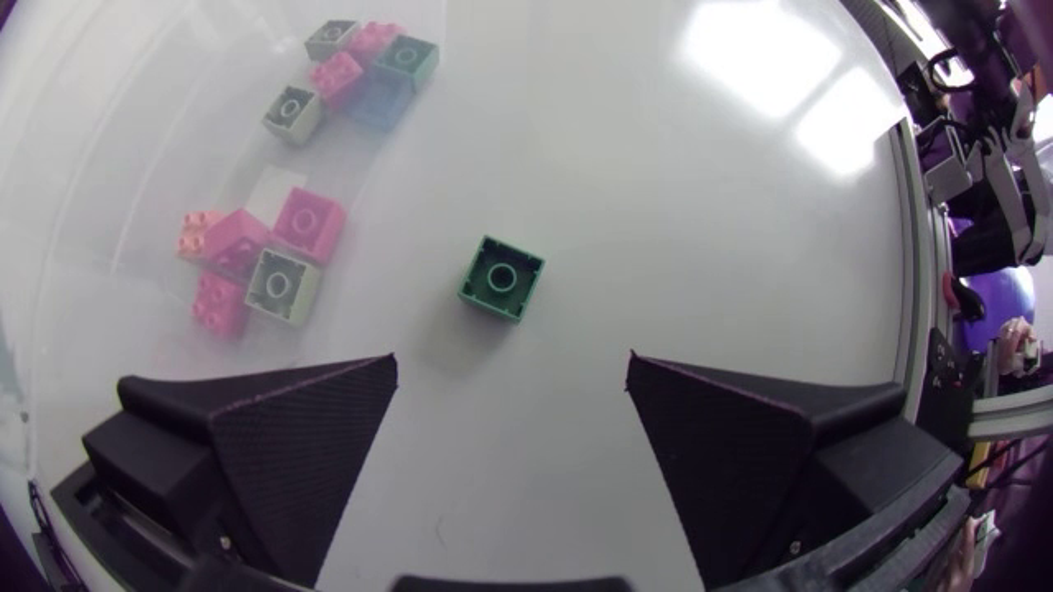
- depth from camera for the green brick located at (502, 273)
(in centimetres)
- 17.9 centimetres.
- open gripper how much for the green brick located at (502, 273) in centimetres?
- 3.2 centimetres.
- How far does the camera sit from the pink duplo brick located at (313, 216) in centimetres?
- 17.4 centimetres.
